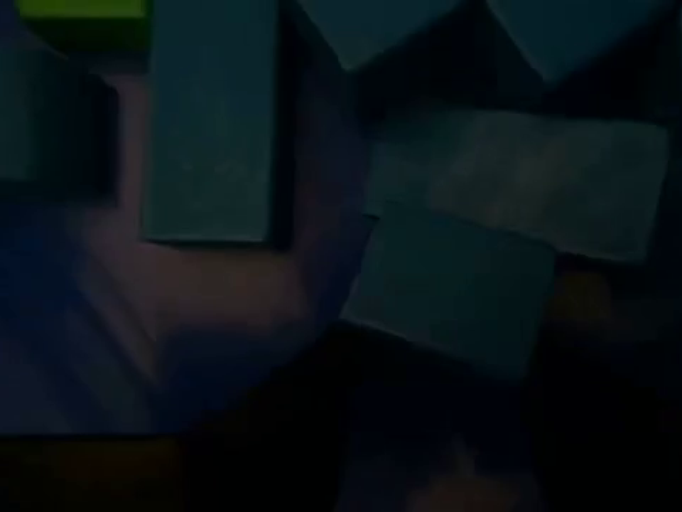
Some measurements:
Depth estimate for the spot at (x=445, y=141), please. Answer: 91 millimeters
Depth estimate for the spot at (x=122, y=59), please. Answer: 123 millimeters
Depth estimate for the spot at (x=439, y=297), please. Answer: 83 millimeters
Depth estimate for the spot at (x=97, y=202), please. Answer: 121 millimeters
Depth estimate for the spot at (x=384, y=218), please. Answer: 87 millimeters
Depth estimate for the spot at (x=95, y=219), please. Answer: 120 millimeters
